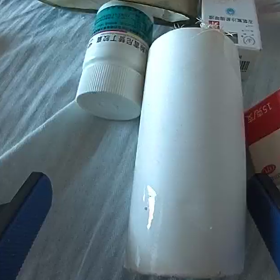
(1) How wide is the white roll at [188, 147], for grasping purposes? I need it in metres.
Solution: 0.042
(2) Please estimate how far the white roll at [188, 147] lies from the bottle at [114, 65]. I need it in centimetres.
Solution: 5.4
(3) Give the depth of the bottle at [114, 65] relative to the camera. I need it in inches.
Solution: 5.0
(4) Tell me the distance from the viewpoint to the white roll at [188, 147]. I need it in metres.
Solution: 0.097
